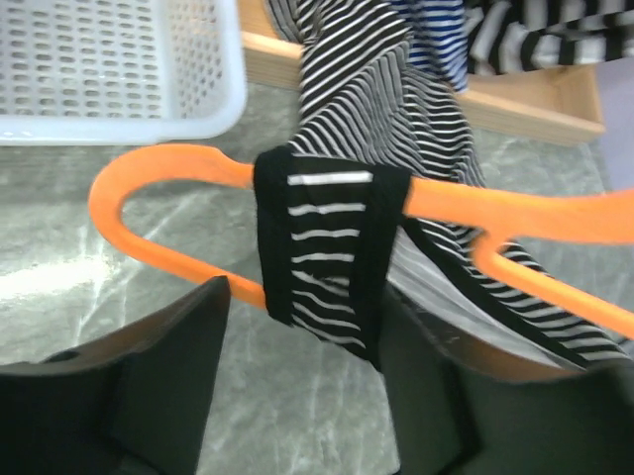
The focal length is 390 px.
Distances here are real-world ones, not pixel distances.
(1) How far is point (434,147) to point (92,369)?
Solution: 37.9cm
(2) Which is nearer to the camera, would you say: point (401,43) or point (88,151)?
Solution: Point (88,151)
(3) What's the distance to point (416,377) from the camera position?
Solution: 8.4cm
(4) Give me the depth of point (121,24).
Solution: 33.7cm
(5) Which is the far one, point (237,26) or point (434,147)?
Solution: Point (434,147)
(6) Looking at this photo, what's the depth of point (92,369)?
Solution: 6.1cm
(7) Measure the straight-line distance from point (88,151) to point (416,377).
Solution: 32.8cm
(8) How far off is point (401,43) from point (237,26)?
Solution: 16.9cm
